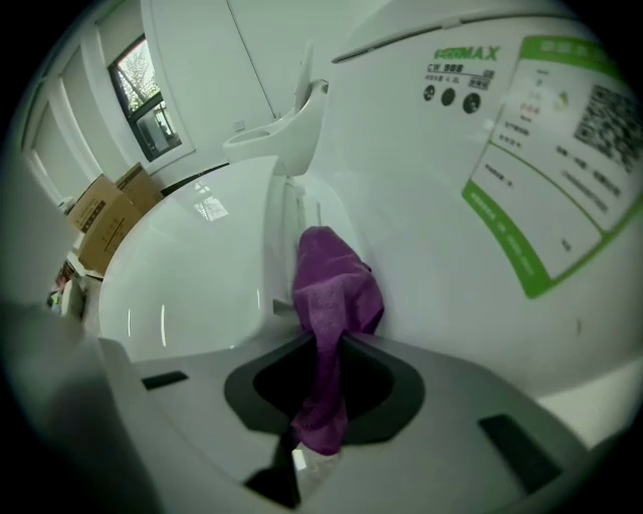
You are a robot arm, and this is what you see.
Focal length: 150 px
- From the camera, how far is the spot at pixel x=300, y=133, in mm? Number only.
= 537
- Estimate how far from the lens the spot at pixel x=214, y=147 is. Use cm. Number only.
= 106.5
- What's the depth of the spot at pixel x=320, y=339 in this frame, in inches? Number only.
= 3.8
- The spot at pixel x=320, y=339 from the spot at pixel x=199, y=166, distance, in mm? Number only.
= 1951
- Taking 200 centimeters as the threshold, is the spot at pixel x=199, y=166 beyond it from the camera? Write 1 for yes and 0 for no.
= 0
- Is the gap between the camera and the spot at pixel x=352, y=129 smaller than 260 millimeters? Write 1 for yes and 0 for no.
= 1
